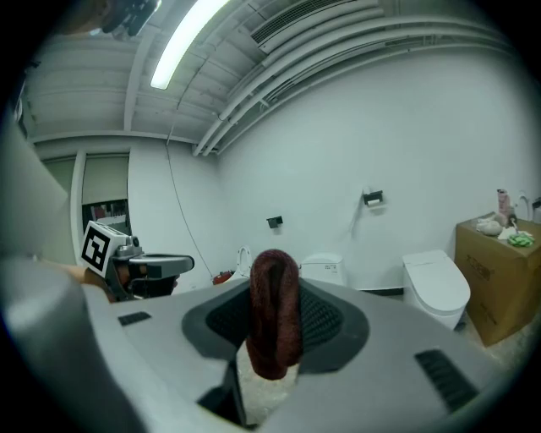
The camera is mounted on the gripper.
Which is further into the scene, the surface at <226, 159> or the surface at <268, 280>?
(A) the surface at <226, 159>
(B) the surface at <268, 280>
A
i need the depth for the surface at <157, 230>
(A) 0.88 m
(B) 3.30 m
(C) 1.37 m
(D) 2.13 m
C
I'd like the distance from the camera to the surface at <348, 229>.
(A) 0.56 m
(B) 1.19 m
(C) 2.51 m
B
